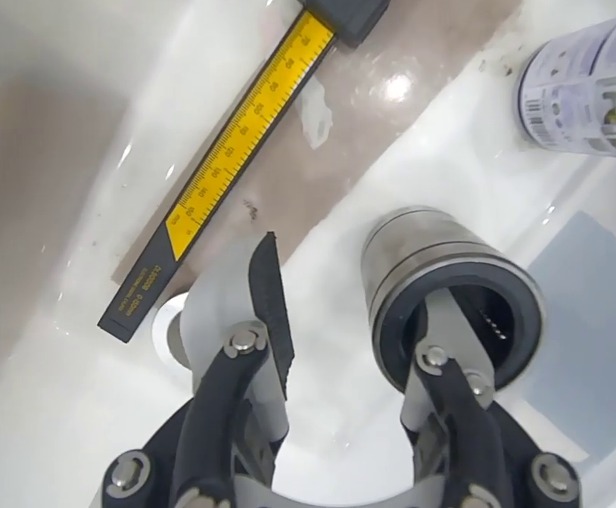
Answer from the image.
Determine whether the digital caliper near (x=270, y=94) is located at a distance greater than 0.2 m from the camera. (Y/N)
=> N
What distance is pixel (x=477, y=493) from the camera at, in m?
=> Roughly 0.057 m
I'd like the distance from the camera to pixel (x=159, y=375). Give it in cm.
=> Roughly 19.1 cm
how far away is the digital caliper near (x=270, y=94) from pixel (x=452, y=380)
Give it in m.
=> Roughly 0.119 m
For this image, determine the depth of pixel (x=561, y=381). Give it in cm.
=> Roughly 19.3 cm
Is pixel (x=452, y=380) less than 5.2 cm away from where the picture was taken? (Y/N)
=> N
